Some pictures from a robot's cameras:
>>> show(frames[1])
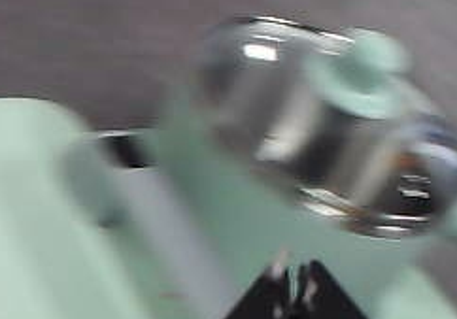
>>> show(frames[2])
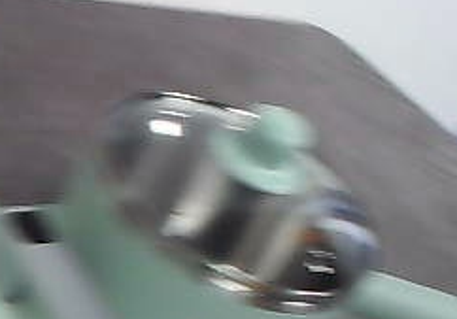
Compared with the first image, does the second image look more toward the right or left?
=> right
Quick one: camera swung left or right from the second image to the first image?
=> left
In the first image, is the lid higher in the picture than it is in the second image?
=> yes
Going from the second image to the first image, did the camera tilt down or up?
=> down
